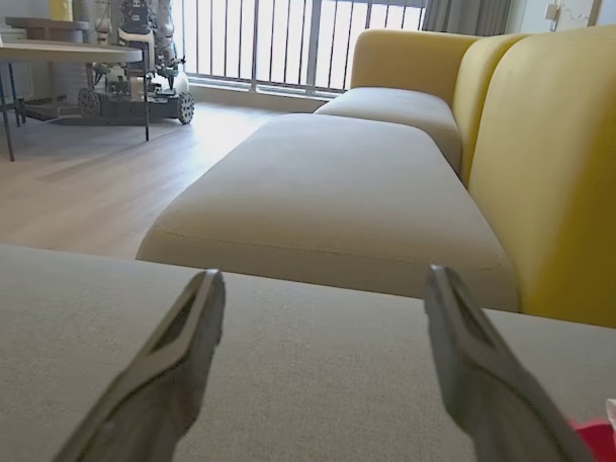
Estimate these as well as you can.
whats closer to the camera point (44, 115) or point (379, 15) point (44, 115)
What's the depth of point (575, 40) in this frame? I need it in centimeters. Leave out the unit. 83
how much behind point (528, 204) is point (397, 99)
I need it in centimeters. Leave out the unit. 146
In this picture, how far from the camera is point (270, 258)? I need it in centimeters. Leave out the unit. 70
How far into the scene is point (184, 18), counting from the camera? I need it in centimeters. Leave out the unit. 415
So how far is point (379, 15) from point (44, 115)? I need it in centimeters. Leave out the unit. 248
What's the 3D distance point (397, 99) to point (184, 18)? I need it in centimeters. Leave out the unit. 265
